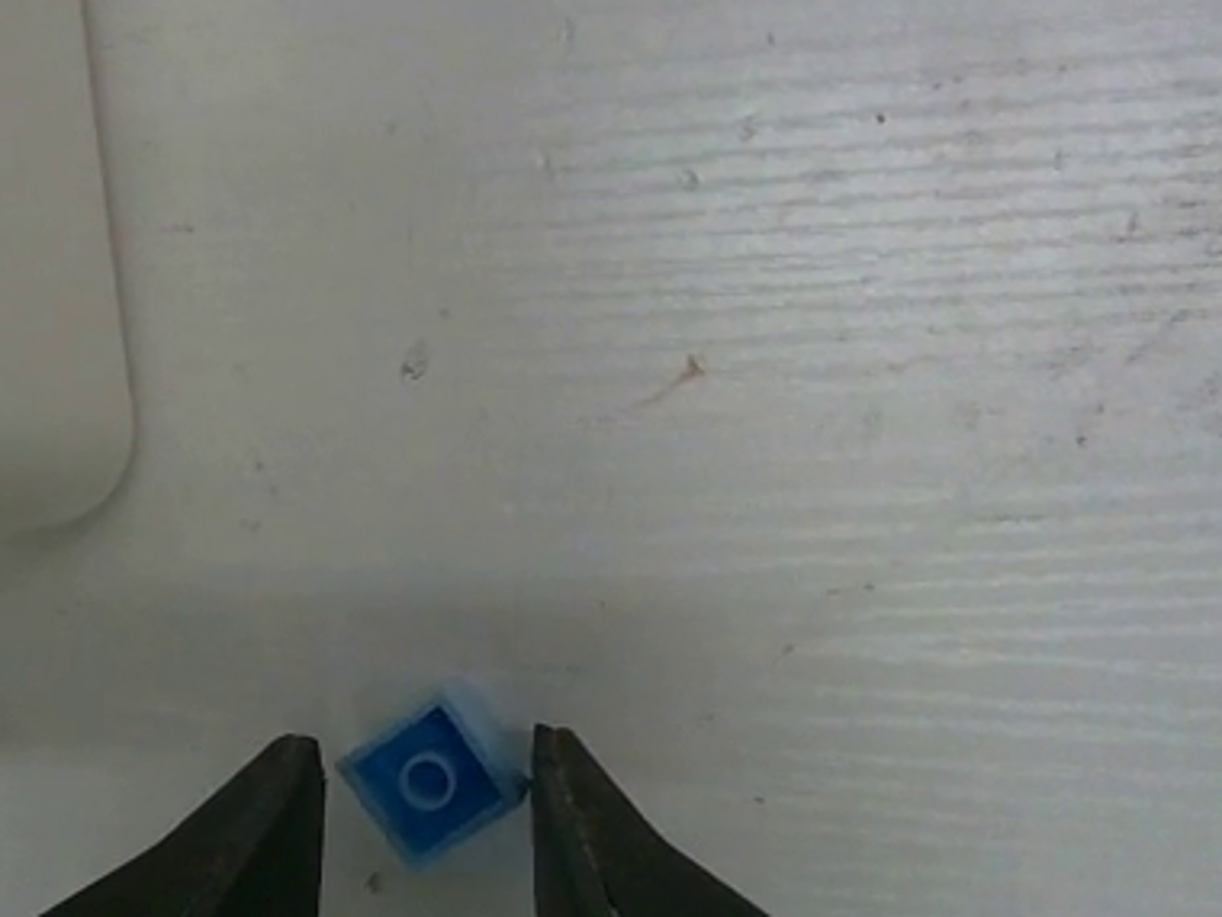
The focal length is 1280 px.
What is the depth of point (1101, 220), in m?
0.14
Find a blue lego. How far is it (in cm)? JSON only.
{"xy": [438, 773], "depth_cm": 15.4}
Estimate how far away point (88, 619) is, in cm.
16.2
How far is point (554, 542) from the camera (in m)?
0.15
